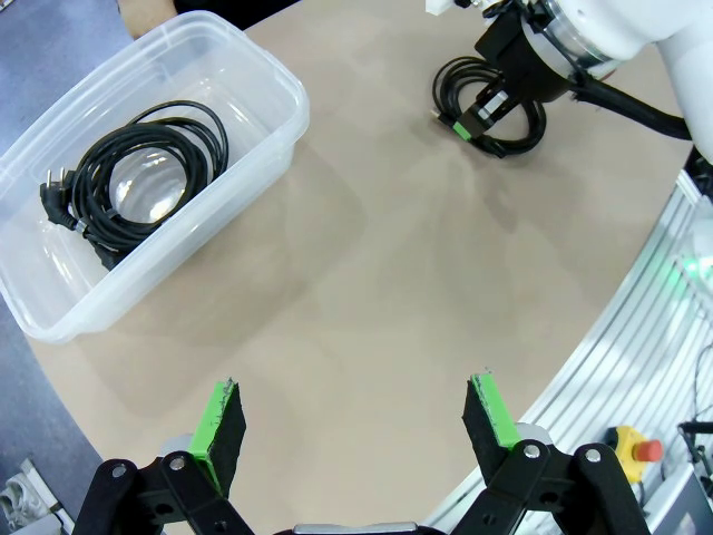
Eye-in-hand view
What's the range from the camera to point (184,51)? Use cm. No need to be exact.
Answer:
38 centimetres.
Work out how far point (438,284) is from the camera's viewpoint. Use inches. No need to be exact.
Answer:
17 inches.
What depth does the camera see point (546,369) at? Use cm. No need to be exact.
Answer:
42 centimetres.
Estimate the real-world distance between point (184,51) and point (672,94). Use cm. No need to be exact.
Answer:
85 centimetres.
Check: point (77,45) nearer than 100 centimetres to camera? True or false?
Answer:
False.
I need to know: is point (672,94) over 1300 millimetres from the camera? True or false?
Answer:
False.
